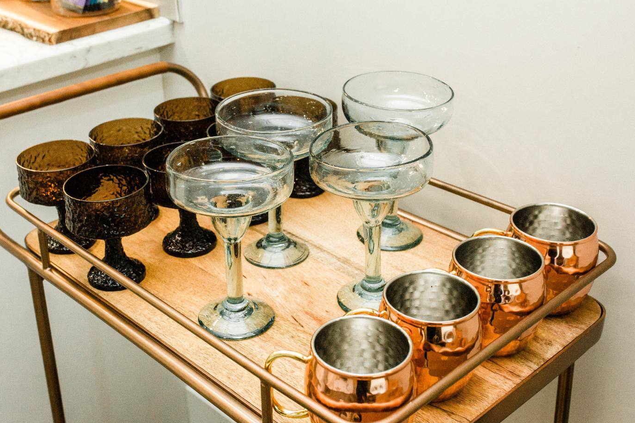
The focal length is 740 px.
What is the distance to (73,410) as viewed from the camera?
1.51 m

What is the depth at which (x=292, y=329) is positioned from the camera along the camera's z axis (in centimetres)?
84

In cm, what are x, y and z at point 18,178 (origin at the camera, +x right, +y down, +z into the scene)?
(-39, -4, 95)

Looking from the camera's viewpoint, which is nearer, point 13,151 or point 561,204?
point 561,204

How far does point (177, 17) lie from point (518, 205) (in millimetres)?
707

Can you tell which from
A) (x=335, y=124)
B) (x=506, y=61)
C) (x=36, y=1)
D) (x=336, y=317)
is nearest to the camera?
(x=336, y=317)

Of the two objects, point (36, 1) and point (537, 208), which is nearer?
point (537, 208)

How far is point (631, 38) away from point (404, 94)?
0.28 m

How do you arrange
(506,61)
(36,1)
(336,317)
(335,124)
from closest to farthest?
1. (336,317)
2. (506,61)
3. (335,124)
4. (36,1)

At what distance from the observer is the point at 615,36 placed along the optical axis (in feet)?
2.68

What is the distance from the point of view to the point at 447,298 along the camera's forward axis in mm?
745

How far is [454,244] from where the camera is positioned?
0.99 metres

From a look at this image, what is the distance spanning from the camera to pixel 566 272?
80 centimetres

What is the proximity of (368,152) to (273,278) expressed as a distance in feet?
0.65

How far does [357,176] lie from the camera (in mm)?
770

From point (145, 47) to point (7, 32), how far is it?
0.25 metres

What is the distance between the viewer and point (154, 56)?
140 cm

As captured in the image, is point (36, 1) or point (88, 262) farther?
point (36, 1)

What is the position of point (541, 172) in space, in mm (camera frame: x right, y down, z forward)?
(279, -49, 938)

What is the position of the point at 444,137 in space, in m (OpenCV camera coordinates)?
(0.17, -0.10, 1.02)

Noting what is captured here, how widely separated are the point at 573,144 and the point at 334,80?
379 millimetres

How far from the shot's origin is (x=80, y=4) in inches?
50.6

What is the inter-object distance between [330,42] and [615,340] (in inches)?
22.3
